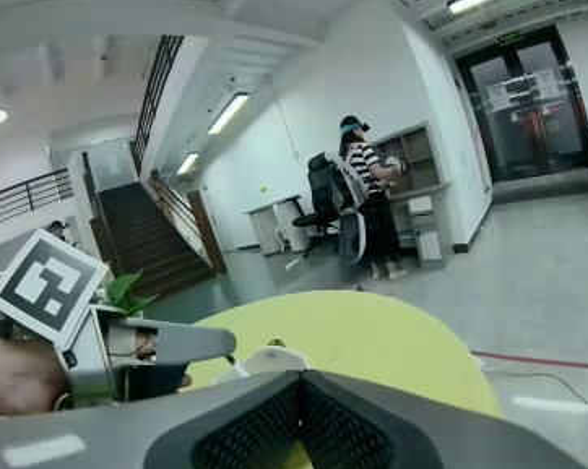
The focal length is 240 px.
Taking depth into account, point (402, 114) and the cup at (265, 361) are 248 cm apart.
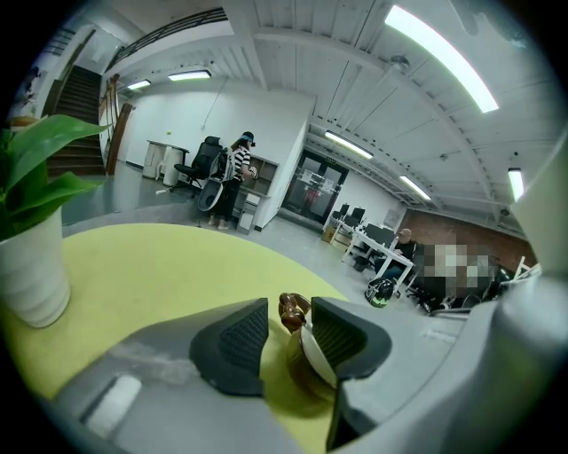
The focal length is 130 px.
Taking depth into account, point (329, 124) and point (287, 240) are 274 cm apart.
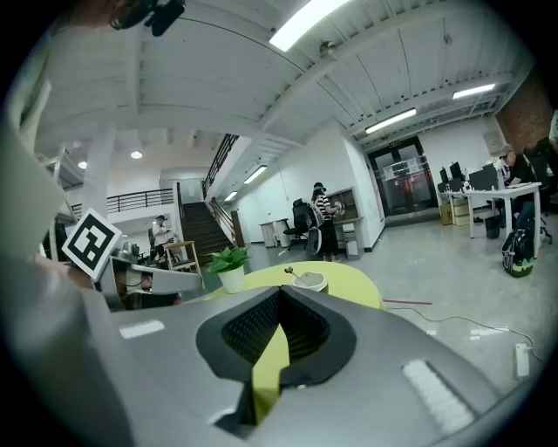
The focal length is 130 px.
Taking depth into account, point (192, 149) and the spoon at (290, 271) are 888 cm apart.
